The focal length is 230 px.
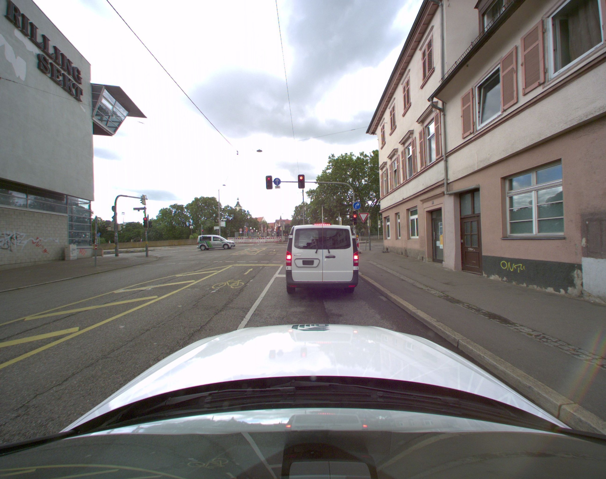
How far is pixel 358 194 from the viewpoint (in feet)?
151

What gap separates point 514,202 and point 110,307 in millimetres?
10961

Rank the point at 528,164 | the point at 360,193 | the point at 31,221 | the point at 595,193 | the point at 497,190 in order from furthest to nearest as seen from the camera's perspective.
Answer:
the point at 360,193
the point at 31,221
the point at 497,190
the point at 528,164
the point at 595,193

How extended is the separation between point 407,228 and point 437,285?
24.7 feet

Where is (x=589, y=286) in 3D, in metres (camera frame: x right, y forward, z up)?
(5.92, 4.76, -0.99)

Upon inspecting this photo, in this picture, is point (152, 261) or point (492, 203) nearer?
point (492, 203)

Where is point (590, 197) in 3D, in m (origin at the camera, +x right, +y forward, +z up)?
(5.91, 4.73, 0.84)

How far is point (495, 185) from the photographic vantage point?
7.00 m

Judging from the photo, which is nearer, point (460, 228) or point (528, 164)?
point (528, 164)

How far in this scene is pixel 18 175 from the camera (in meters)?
12.9

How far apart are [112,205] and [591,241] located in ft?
77.5

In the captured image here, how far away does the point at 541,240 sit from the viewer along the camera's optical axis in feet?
18.7

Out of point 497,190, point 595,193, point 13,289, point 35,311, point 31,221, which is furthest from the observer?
point 31,221

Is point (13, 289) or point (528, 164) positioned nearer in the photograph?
point (528, 164)

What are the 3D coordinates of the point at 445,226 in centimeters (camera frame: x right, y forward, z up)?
(573, 939, 45)

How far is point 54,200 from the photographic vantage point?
16856mm

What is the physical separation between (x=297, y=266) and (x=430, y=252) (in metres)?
8.66

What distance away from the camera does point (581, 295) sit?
16.1 feet

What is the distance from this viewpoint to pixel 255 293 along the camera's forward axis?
6.46 m

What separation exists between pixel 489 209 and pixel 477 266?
209cm

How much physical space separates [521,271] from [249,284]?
806 cm

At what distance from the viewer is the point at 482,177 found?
745cm

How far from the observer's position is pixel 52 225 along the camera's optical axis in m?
16.6
